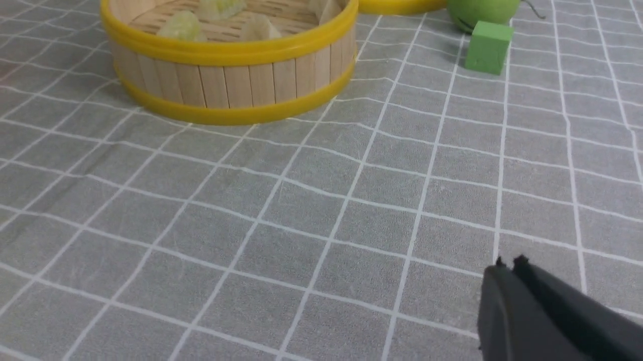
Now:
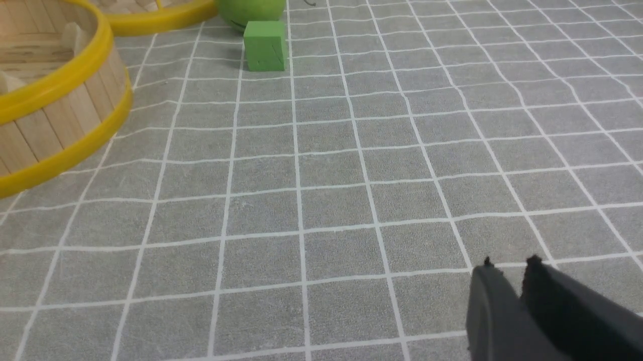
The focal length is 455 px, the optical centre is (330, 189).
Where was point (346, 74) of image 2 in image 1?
[566, 92]
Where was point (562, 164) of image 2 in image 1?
out of view
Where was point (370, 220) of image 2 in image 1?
[573, 242]
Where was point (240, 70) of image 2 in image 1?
[455, 65]
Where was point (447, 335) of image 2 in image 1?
out of view
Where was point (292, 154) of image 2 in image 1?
[497, 155]
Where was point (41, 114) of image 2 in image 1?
[293, 63]
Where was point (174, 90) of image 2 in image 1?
[392, 70]
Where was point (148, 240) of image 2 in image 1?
[353, 194]
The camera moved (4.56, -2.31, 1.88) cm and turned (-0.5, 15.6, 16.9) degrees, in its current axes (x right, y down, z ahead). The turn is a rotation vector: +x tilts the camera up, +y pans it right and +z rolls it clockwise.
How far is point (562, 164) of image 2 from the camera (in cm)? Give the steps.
Match in image 1: out of view, so can't triangulate
Depth by eye ≈ 32.9 cm
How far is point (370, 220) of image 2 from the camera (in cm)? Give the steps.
Match in image 1: (573, 242)
Lens distortion: small
With the camera's turn undone = (573, 242) rotated by (0.5, -15.6, -16.9) degrees = (436, 184)
Shift in x = 436 - 370 = 66 px
Pixels from centre = 436 - 330 = 106 px
Depth = (focal length × move right - pixels from centre × move ahead) / shift = (455 × 4.56 - 106 × 1.88) / 66 = (2074.8 - 199.28) / 66 = 1875.52 / 66 = 28.4 cm
